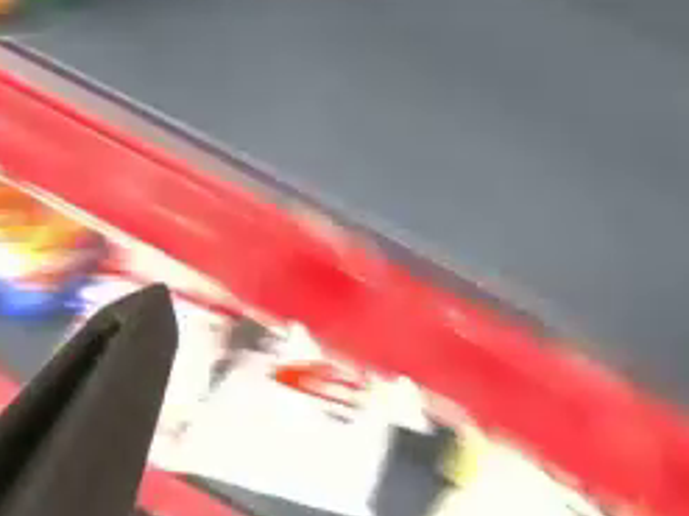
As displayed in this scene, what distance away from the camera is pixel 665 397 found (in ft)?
0.839

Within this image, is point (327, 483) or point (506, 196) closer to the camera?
point (506, 196)

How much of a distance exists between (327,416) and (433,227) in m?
0.399

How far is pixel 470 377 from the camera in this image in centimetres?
28.5

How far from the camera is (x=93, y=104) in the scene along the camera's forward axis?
1.047 ft

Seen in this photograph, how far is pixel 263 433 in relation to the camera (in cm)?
66.7

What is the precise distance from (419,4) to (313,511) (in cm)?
41.3

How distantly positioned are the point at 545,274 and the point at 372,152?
7.2cm

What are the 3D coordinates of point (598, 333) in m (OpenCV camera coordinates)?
(0.075, 0.022, 0.264)

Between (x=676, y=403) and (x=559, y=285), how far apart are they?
49mm

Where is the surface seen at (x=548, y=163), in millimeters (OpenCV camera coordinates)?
(68, -31, 304)

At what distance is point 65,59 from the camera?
32.9 cm

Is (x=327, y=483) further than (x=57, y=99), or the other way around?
(x=327, y=483)

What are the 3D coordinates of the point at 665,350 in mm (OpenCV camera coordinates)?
(94, 27, 260)

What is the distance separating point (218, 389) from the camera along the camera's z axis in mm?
683

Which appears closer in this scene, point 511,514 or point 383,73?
point 383,73

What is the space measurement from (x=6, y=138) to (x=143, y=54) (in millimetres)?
58

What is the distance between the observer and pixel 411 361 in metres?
0.294

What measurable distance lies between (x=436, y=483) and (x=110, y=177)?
1.353 ft

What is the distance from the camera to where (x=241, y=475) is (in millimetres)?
664

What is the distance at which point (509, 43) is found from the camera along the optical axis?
13.35 inches
